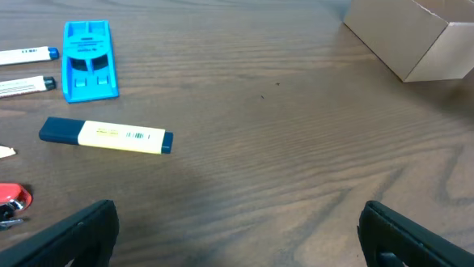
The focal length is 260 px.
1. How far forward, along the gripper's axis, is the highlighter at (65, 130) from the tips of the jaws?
137 mm forward.
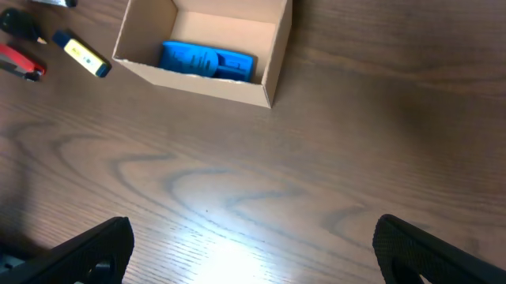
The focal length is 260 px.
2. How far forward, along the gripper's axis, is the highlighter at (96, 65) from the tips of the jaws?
346 mm forward.
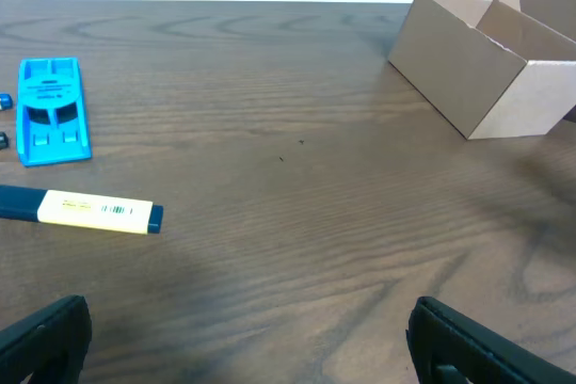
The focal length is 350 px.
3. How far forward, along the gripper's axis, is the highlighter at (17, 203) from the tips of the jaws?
137 mm forward.
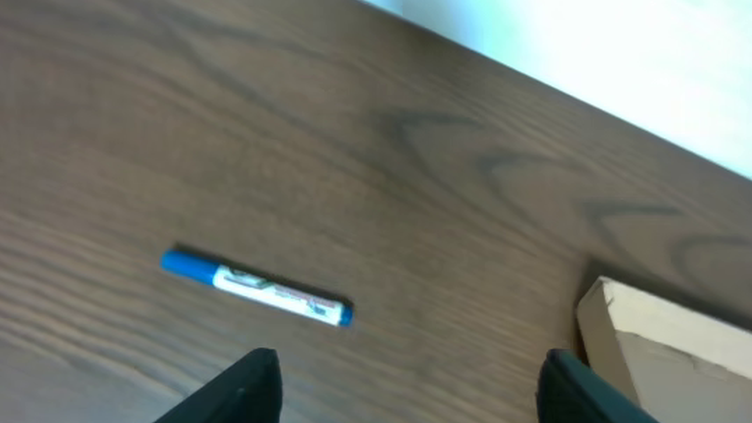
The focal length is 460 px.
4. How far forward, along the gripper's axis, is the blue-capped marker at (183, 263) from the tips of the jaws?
199 mm forward.
